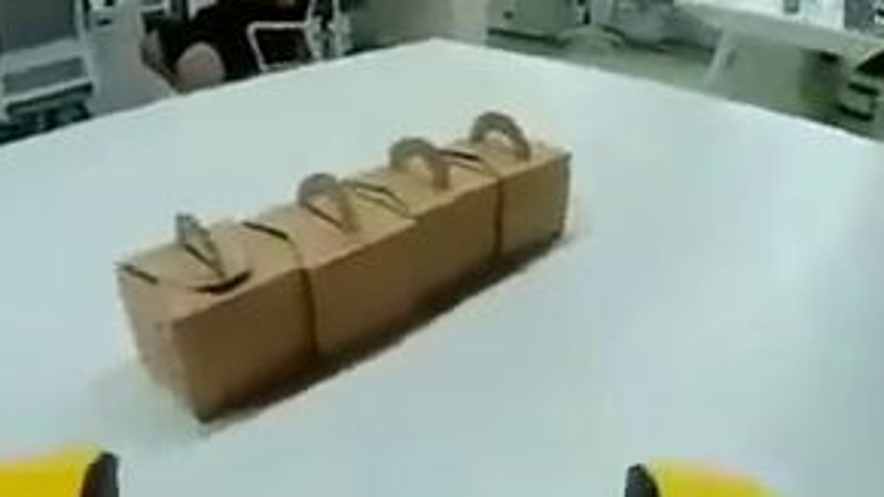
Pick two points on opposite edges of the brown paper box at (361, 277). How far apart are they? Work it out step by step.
Physical span: about 13.2 cm
Opposite edges: (308, 178), (392, 334)
Span in the image = sqrt((392 - 308)^2 + (334 - 178)^2) = 177 px
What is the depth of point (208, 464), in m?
0.353
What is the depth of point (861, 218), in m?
0.556
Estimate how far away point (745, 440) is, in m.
0.324
